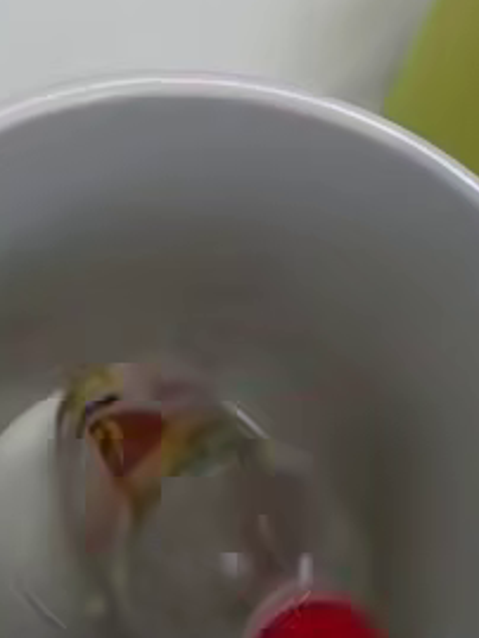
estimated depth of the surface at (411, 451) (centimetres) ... 30.2
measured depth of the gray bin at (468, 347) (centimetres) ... 26.0
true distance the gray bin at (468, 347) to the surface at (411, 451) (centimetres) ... 5.5
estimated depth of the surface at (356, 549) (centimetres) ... 33.5
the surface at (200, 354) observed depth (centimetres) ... 35.7
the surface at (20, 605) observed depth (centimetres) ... 36.0
